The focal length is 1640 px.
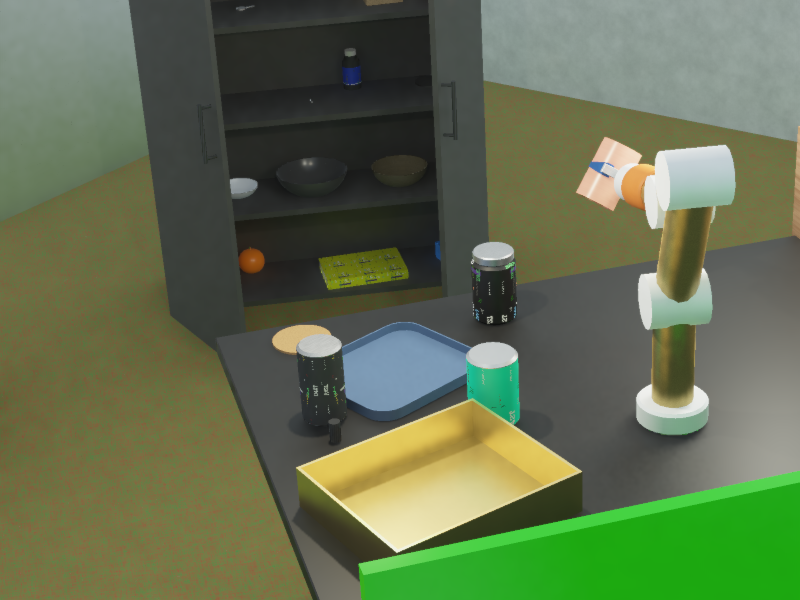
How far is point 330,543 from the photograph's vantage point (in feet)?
7.012

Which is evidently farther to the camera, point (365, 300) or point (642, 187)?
point (365, 300)

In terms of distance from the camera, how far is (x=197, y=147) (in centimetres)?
401.2

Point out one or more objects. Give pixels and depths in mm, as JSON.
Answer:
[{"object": "jar", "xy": [494, 283], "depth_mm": 2613}, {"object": "cap", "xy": [335, 430], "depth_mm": 2349}]

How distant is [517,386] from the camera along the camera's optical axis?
7.717 ft

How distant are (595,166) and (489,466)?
1.862 ft

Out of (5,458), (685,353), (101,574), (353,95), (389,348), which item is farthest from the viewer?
(353,95)

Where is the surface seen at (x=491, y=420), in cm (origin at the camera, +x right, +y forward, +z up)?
(12.8, 229.3, -16.8)

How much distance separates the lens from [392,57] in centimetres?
451.6

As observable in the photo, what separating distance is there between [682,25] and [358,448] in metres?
3.571

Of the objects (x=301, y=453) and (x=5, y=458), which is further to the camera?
(x=5, y=458)

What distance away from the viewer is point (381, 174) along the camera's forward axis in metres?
4.471

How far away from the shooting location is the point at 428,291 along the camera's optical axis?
4.552 meters

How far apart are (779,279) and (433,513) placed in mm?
875

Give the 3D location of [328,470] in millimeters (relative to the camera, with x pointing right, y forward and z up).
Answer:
(-96, 2218, -230)

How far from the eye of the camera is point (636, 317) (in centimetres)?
265.1

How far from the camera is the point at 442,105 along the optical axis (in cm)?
394.4

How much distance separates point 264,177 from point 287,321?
45.0cm
